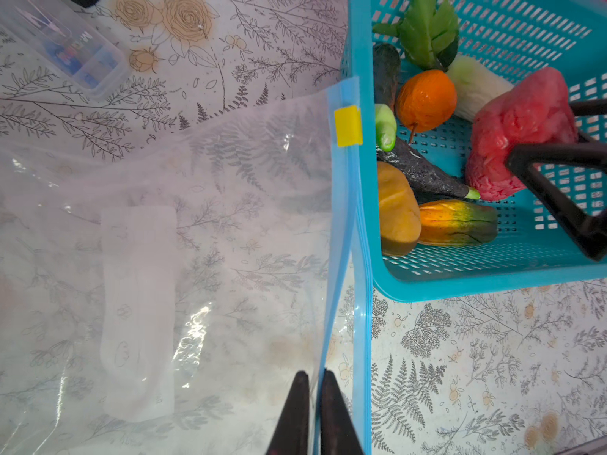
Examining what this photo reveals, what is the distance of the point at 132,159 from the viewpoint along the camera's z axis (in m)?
0.223

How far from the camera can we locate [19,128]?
0.204 metres

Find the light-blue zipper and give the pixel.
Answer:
[342,236]

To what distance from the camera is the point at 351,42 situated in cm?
17.0

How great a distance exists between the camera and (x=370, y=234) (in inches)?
6.44

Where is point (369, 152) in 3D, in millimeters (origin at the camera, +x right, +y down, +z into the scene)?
(44, -46, 168)

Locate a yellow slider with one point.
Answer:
[348, 125]

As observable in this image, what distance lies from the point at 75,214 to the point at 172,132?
0.316 ft

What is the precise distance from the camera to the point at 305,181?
265 millimetres

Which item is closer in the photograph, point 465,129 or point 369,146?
point 369,146

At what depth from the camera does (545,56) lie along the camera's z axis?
0.998 feet

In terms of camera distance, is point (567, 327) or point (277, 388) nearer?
point (277, 388)

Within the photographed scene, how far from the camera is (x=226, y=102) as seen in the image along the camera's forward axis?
24.9 cm

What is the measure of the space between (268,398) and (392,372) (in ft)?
0.460

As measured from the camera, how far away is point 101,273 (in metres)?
0.211

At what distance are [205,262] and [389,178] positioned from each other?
0.583 ft

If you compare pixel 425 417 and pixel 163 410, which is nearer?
pixel 163 410

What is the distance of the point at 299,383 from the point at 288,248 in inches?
6.86

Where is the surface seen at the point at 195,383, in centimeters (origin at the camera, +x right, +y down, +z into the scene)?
(-9.4, 12.9, 22.3)
